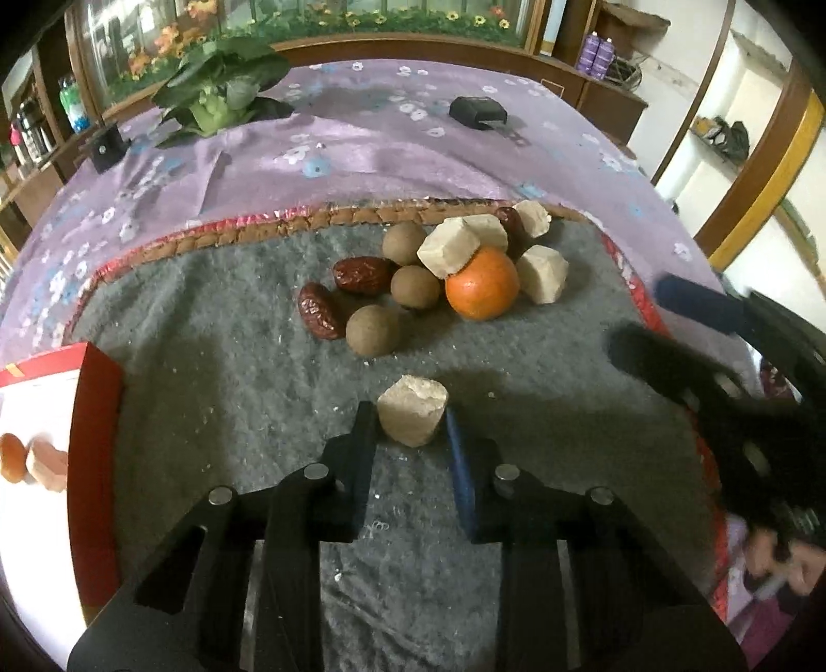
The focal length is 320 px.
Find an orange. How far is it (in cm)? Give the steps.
Position in the image: (483, 290)
Edges: (457, 312), (512, 261)
Size in pixels = sqrt((512 - 457)**2 + (312 - 261)**2) = 75 px
Real size ~ 3.4 cm
Distance from the camera = focal length * real size / size in pixels = 320 * 3.4 / 75 = 14.5 cm
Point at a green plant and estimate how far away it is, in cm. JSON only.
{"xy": [219, 98], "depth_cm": 20.7}
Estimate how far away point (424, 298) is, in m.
0.14
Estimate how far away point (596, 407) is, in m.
0.14
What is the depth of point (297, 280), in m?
0.16
